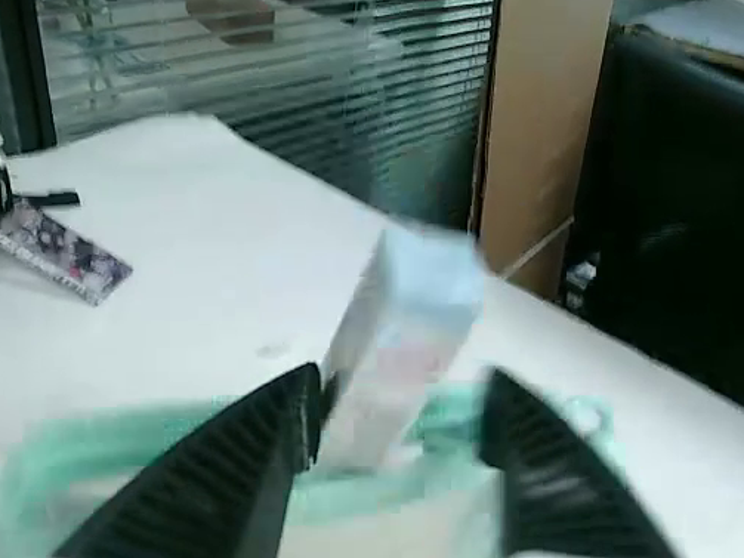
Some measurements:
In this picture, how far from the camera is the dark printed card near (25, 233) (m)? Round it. 0.51 m
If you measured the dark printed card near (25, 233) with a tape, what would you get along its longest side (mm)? 96 mm
